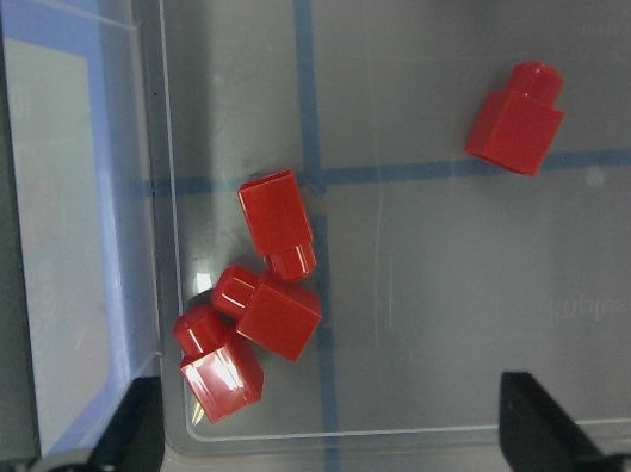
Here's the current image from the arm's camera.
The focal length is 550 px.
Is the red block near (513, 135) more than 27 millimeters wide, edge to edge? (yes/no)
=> Yes
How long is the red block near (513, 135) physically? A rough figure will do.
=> 59 millimeters
